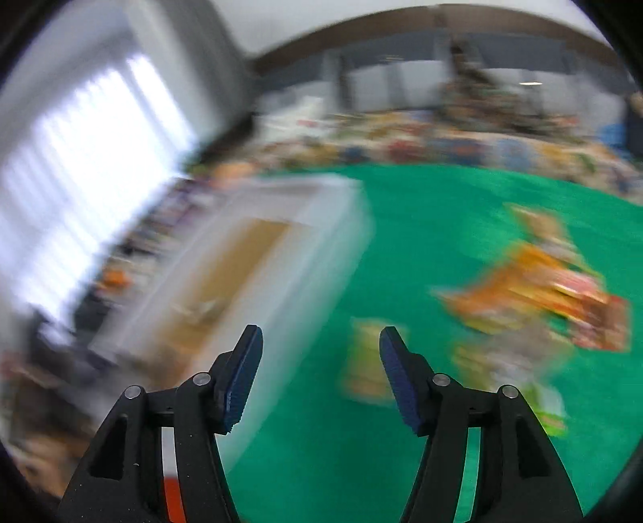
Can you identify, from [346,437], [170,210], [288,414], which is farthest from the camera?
[170,210]

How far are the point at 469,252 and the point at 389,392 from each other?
226 mm

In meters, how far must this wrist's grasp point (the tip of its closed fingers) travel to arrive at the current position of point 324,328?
0.204

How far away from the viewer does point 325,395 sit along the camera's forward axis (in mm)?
266

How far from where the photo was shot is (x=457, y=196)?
0.395 m

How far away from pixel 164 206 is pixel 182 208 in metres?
0.118

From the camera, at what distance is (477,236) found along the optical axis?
0.326m

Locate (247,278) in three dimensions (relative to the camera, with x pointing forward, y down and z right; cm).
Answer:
(45.1, 2.1, -13.2)

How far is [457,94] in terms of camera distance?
2.332 feet

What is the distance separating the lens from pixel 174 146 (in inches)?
64.16

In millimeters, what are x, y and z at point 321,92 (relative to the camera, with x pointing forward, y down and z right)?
(1122, -952, 15)

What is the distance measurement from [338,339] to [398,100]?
114.4 cm

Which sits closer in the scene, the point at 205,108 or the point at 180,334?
the point at 180,334

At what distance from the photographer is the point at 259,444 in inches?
9.67

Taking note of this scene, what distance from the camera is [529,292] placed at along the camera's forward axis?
0.737 ft

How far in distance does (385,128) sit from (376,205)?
2.137ft

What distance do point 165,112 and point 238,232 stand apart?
1.818 meters

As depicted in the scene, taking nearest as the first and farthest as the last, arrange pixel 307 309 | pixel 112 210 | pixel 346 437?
1. pixel 346 437
2. pixel 307 309
3. pixel 112 210

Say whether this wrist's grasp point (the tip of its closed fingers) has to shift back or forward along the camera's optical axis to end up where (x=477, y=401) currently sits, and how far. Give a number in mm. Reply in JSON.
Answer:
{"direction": "back", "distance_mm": 65}

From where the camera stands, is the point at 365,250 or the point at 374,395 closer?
the point at 374,395

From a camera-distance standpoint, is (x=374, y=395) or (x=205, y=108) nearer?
(x=374, y=395)

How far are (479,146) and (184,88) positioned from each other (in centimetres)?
185.6

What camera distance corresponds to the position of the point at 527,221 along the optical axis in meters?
0.296

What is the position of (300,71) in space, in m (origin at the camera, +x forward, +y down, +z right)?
(1.120, -1.138, -0.103)

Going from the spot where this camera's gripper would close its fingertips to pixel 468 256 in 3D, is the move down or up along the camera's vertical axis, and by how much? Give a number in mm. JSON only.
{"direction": "up", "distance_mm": 52}

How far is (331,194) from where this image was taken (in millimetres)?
353

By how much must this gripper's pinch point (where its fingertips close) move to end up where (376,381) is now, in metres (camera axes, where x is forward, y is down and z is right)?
(0.126, 0.094, 0.065)
